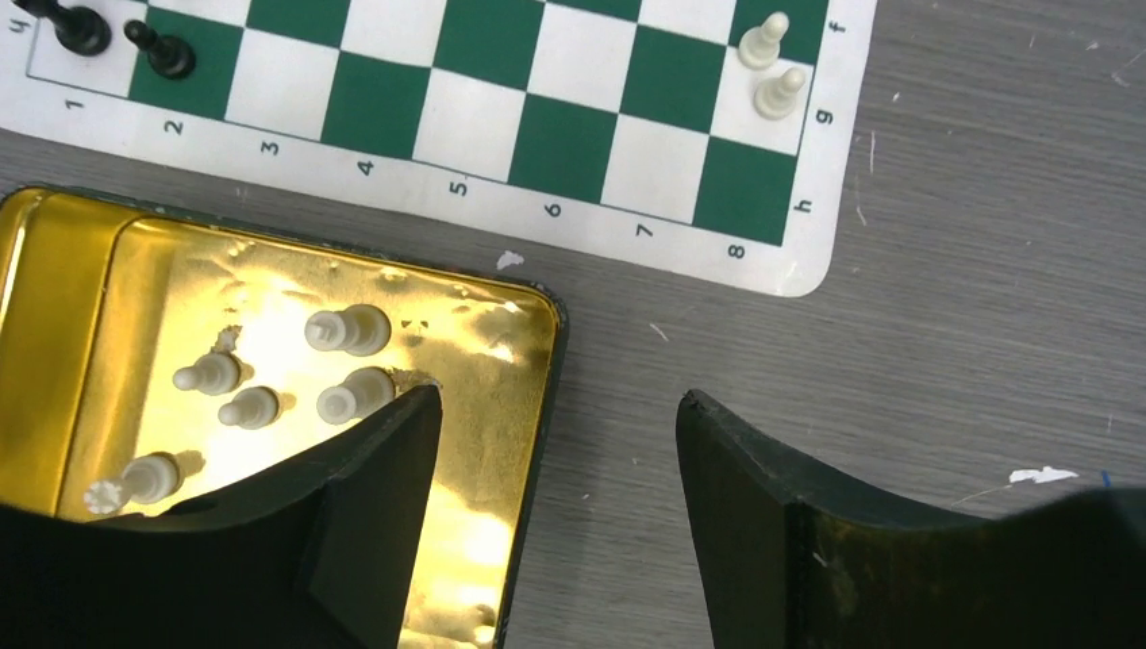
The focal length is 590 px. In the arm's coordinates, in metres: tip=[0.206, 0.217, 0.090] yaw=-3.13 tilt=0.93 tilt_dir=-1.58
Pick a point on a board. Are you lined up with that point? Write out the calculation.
Board: at (535, 121)
Spot straight below the gripper: (553, 393)
Gap right in the image ≈ -0.006 m
Gap up in the image ≈ 0.104 m
Image right, in the arm's axes = (cos(yaw), sin(yaw)) = (cos(-3.13), sin(-3.13)) = (-1.000, -0.012)
Image up, in the arm's axes = (-sin(yaw), cos(yaw)) = (0.012, -1.000)
Move = gap right × image right + gap up × image up = -0.006 × (-1.000, -0.012) + 0.104 × (0.012, -1.000) = (0.007, -0.104) m
Goal = tip + move = (0.206, 0.217) + (0.007, -0.104) = (0.213, 0.113) m
Distance to move = √(0.007² + (-0.104)²) = 0.104 m
Lined up (within 0.02 m)? 0.104 ≥ 0.02, so no
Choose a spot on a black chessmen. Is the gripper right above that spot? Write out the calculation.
Black chessmen: at (169, 53)
Spot straight below the gripper: (553, 393)
Gap right in the image ≈ -0.142 m
Gap up in the image ≈ 0.125 m
Image right, in the arm's axes = (cos(yaw), sin(yaw)) = (cos(-3.13), sin(-3.13)) = (-1.000, -0.012)
Image up, in the arm's axes = (-sin(yaw), cos(yaw)) = (0.012, -1.000)
Move = gap right × image right + gap up × image up = -0.142 × (-1.000, -0.012) + 0.125 × (0.012, -1.000) = (0.143, -0.123) m
Goal = tip + move = (0.206, 0.217) + (0.143, -0.123) = (0.349, 0.094) m
Distance to move = √(0.143² + (-0.123)²) = 0.189 m
Lined up (within 0.02 m)? 0.189 ≥ 0.02, so no
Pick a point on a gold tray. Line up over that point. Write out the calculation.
Gold tray: at (137, 283)
Spot straight below the gripper: (553, 393)
Gap right in the image ≈ -0.158 m
Gap up in the image ≈ 0.041 m
Image right, in the arm's axes = (cos(yaw), sin(yaw)) = (cos(-3.13), sin(-3.13)) = (-1.000, -0.012)
Image up, in the arm's axes = (-sin(yaw), cos(yaw)) = (0.012, -1.000)
Move = gap right × image right + gap up × image up = -0.158 × (-1.000, -0.012) + 0.041 × (0.012, -1.000) = (0.158, -0.039) m
Goal = tip + move = (0.206, 0.217) + (0.158, -0.039) = (0.364, 0.178) m
Distance to move = √(0.158² + (-0.039)²) = 0.163 m
Lined up before the move (within 0.02 m)? 0.163 ≥ 0.02, so no
